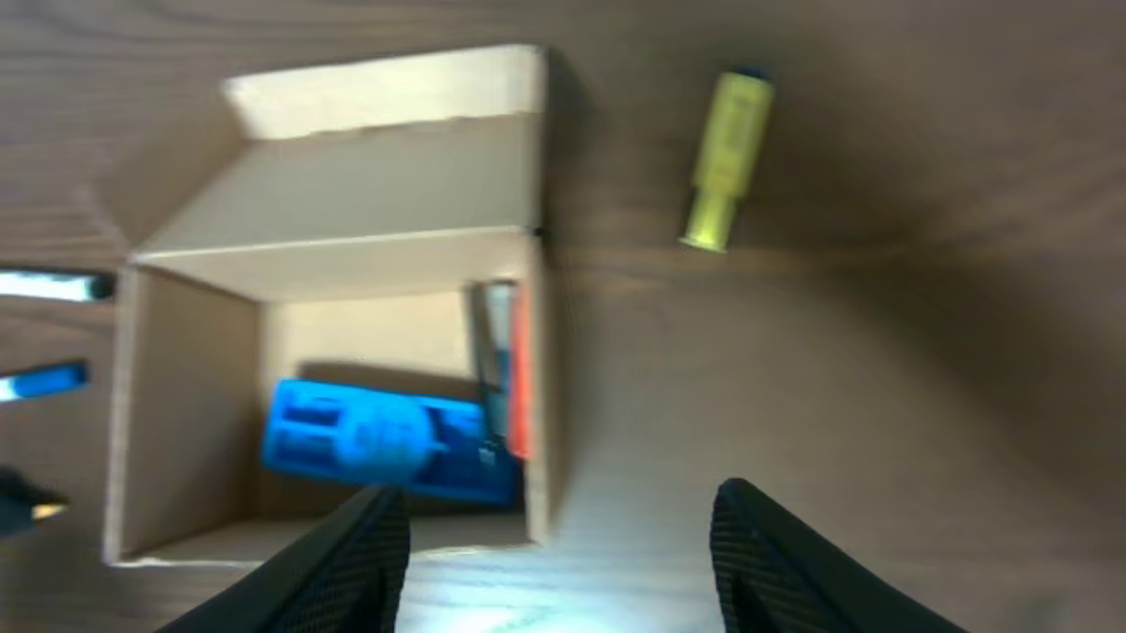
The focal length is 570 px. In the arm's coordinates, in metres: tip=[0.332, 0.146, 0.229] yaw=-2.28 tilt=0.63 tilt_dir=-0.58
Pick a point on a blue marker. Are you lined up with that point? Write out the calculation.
Blue marker: pixel (60, 378)
Going straight down, the gripper lands at: (598, 454)
Gap right in the image ≈ -0.335 m
Gap up in the image ≈ 0.042 m
Image right, in the arm's axes = (cos(yaw), sin(yaw)) = (cos(-2.28), sin(-2.28)) = (-0.651, -0.759)
Image up, in the arm's axes = (-sin(yaw), cos(yaw)) = (0.759, -0.651)
Move = gap right · image right + gap up · image up = -0.335 · (-0.651, -0.759) + 0.042 · (0.759, -0.651) = (0.250, 0.227) m
New position = tip + move = (0.332, 0.146) + (0.250, 0.227) = (0.582, 0.373) m
Length of the move = √(0.250² + 0.227²) = 0.338 m
Lined up (within 0.02 m)? 0.338 ≥ 0.02, so no
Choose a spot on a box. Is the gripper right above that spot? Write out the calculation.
Box: pixel (310, 211)
Going straight down, the gripper lands at: (598, 454)
Gap right in the image ≈ -0.138 m
Gap up in the image ≈ 0.118 m
Image right, in the arm's axes = (cos(yaw), sin(yaw)) = (cos(-2.28), sin(-2.28)) = (-0.651, -0.759)
Image up, in the arm's axes = (-sin(yaw), cos(yaw)) = (0.759, -0.651)
Move = gap right · image right + gap up · image up = -0.138 · (-0.651, -0.759) + 0.118 · (0.759, -0.651) = (0.179, 0.028) m
New position = tip + move = (0.332, 0.146) + (0.179, 0.028) = (0.511, 0.174) m
Length of the move = √(0.179² + 0.028²) = 0.181 m
Lined up (within 0.02 m)? 0.181 ≥ 0.02, so no
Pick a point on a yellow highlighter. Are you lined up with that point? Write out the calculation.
Yellow highlighter: pixel (745, 94)
Going straight down, the gripper lands at: (598, 454)
Gap right in the image ≈ 0.089 m
Gap up in the image ≈ 0.212 m
Image right, in the arm's axes = (cos(yaw), sin(yaw)) = (cos(-2.28), sin(-2.28)) = (-0.651, -0.759)
Image up, in the arm's axes = (-sin(yaw), cos(yaw)) = (0.759, -0.651)
Move = gap right · image right + gap up · image up = 0.089 · (-0.651, -0.759) + 0.212 · (0.759, -0.651) = (0.103, -0.206) m
New position = tip + move = (0.332, 0.146) + (0.103, -0.206) = (0.435, -0.060) m
Length of the move = √(0.103² + (-0.206)²) = 0.230 m
Lined up (within 0.02 m)? 0.230 ≥ 0.02, so no
